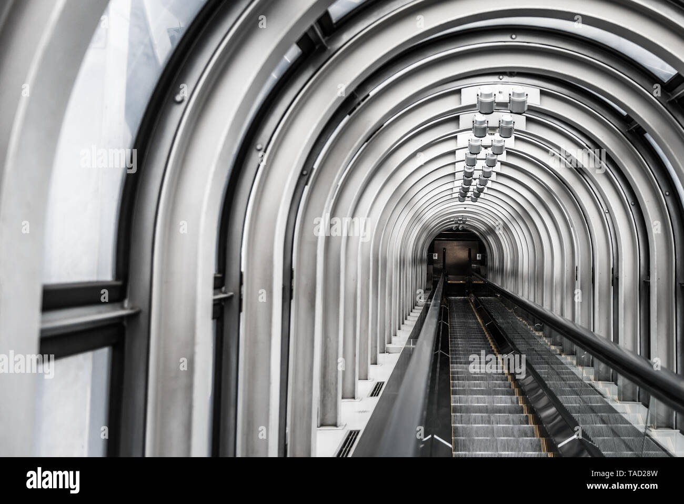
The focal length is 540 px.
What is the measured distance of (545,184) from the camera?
13828 millimetres

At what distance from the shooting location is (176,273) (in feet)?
10.6

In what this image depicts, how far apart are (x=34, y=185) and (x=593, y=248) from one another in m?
12.8

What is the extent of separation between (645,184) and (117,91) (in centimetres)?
897

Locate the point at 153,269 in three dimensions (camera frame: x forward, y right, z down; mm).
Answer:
(3082, -1078, 102)

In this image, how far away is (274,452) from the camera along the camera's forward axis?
203 inches

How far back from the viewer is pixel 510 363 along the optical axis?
9.66 meters

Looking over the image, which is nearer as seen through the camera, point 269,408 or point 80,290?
point 80,290

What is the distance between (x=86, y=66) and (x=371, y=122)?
16.8ft

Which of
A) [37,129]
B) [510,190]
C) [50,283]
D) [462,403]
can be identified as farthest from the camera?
[510,190]

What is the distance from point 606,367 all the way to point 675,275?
4.97 meters

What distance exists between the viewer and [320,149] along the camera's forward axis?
6598 mm

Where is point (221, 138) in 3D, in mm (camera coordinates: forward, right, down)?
(3354, -747, -703)

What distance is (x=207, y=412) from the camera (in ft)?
11.5

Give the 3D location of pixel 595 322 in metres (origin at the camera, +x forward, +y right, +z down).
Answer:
(12.27, 5.78, 1.60)

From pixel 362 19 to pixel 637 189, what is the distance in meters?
6.25

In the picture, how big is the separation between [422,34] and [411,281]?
2046cm

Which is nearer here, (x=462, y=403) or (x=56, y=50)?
(x=56, y=50)

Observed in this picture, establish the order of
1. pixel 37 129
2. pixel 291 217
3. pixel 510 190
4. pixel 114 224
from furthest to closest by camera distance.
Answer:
pixel 510 190
pixel 291 217
pixel 114 224
pixel 37 129

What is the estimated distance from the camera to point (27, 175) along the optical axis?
179 centimetres

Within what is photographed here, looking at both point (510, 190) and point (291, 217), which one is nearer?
point (291, 217)

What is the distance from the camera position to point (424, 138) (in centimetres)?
1105

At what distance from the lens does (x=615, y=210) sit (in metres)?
10.8
